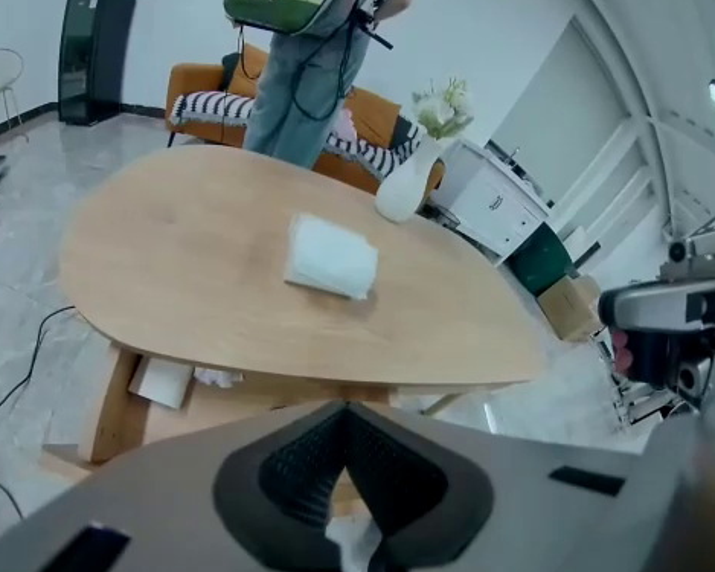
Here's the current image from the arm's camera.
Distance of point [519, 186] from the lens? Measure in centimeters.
It's about 159.6 cm away.
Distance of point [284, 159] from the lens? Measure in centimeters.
It's about 83.4 cm away.
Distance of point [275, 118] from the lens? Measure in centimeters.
It's about 75.1 cm away.
